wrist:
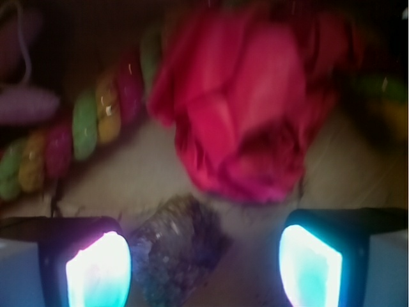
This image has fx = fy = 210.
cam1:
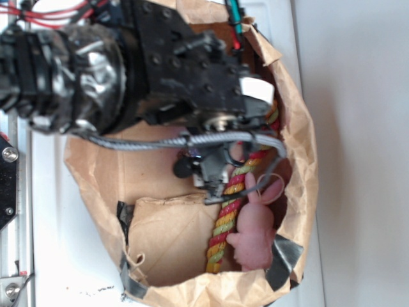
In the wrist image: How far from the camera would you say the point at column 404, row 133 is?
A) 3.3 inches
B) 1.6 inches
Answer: A) 3.3 inches
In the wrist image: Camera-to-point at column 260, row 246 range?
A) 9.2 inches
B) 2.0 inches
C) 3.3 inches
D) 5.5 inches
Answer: C) 3.3 inches
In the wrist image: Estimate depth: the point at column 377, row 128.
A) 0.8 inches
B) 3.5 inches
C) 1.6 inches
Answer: B) 3.5 inches
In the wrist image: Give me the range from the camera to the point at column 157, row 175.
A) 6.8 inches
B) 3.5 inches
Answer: B) 3.5 inches
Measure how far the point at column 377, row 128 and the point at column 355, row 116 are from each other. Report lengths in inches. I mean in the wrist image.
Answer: 0.5 inches.
